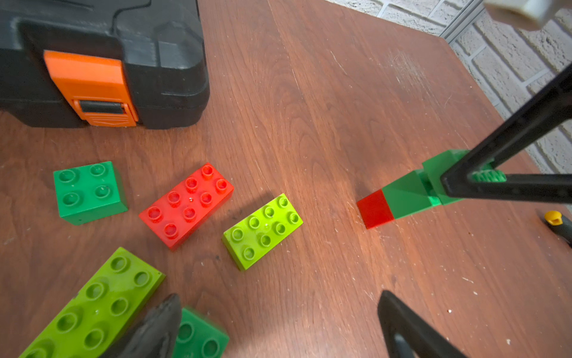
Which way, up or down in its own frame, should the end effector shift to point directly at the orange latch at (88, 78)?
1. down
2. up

2

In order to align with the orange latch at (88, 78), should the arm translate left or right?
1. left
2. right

1

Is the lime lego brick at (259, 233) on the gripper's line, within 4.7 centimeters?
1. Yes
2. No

1

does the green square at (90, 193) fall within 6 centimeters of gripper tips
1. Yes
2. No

2

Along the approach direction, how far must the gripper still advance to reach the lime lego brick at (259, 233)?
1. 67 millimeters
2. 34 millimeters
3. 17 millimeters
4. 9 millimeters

1

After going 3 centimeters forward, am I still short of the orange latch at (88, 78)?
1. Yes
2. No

1

